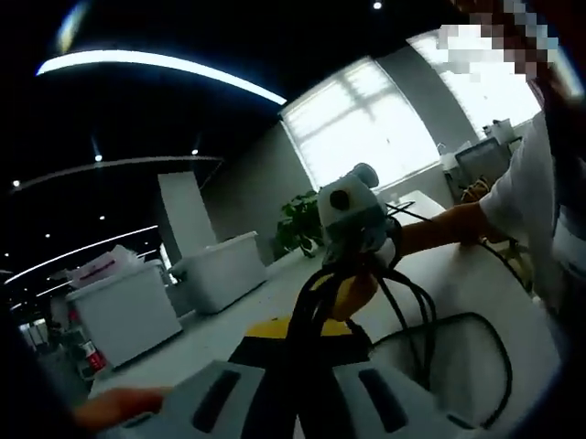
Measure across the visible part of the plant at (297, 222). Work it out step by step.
Actual size ~ 28.9 cm
Opposite edges: (294, 197), (301, 250)
Size in pixels = sqrt((301 - 294)**2 + (250 - 197)**2) = 53 px
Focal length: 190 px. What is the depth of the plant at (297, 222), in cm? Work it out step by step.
Distance = focal length * actual size / size in pixels = 190 * 28.9 / 53 = 103.6 cm
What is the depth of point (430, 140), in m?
1.704
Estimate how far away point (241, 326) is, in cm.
42.6
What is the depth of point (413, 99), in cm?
164.5
